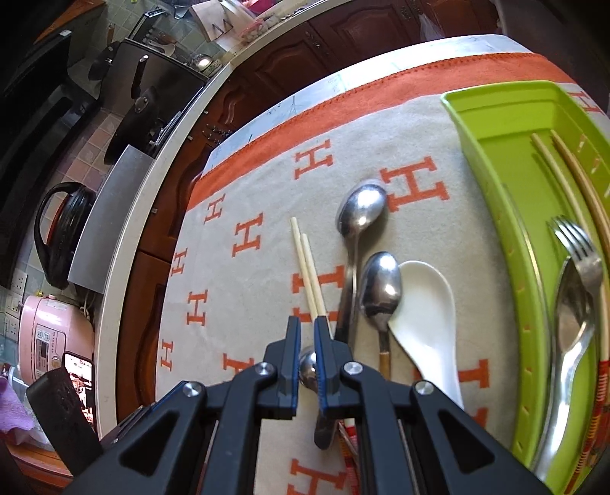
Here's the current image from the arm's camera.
Input: How far from the camera would you say the long-handled metal spoon at (362, 209) is?
Options: 158 millimetres | 103 millimetres | 244 millimetres | 374 millimetres
Output: 158 millimetres
Input: Does the camera see the white ceramic spoon at (427, 305) at a greater distance than the spot at (391, 192)?
Options: Yes | No
Output: No
Input: i need the depth for the spot at (187, 134)
Options: 484 millimetres | 1001 millimetres
Output: 484 millimetres
